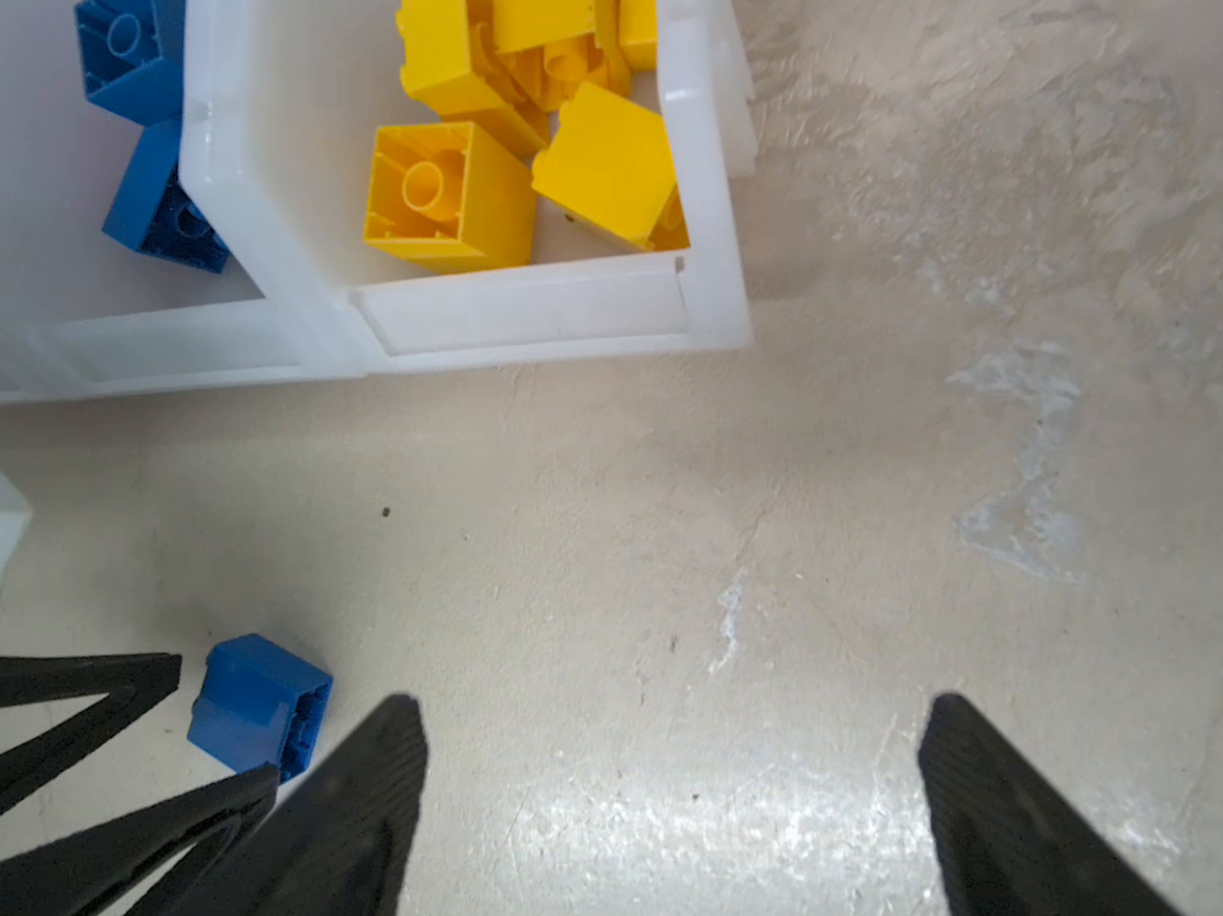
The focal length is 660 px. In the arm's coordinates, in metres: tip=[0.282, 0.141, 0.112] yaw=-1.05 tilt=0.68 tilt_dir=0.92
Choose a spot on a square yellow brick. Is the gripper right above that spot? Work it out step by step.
Square yellow brick: pixel (449, 186)
Going straight down, the gripper lands at: (769, 608)
Offset right in the image ≈ -0.078 m
Offset up in the image ≈ 0.108 m
Image right, in the arm's axes = (cos(yaw), sin(yaw)) = (cos(-1.05), sin(-1.05)) = (0.498, -0.867)
Image up, in the arm's axes = (-sin(yaw), cos(yaw)) = (0.867, 0.498)
Move = offset right × image right + offset up × image up = -0.078 × (0.498, -0.867) + 0.108 × (0.867, 0.498) = (0.055, 0.121) m
Target = tip + move = (0.282, 0.141) + (0.055, 0.121) = (0.337, 0.262) m
Length of the move = √(0.055² + 0.121²) = 0.133 m
Lined up (within 0.02 m)? 0.133 ≥ 0.02, so no
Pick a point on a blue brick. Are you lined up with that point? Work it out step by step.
Blue brick: pixel (262, 698)
Going straight down, the gripper lands at: (769, 608)
Offset right in the image ≈ -0.164 m
Offset up in the image ≈ -0.032 m
Image right, in the arm's axes = (cos(yaw), sin(yaw)) = (cos(-1.05), sin(-1.05)) = (0.498, -0.867)
Image up, in the arm's axes = (-sin(yaw), cos(yaw)) = (0.867, 0.498)
Move = offset right × image right + offset up × image up = -0.164 × (0.498, -0.867) + (-0.032) × (0.867, 0.498) = (-0.109, 0.126) m
Target = tip + move = (0.282, 0.141) + (-0.109, 0.126) = (0.173, 0.267) m
Length of the move = √((-0.109)² + 0.126²) = 0.167 m
Lined up (within 0.02 m)? 0.167 ≥ 0.02, so no
